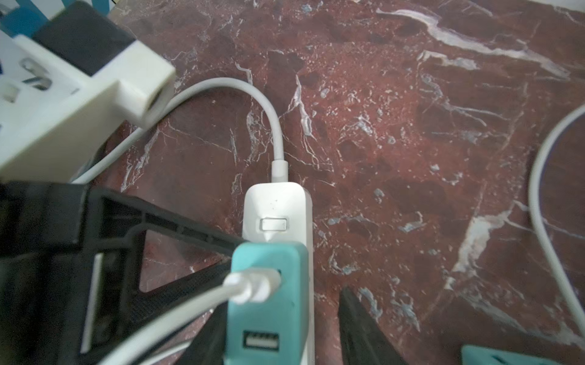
1. Does the teal charger located at (x=269, y=326) fall short of being as far from the camera as the power strip located at (x=277, y=203)?
Yes
2. If each object's y is its pixel distance from the top edge of the image, which is nearer zero, the teal charger located at (x=269, y=326) or the power strip located at (x=277, y=203)?
The power strip
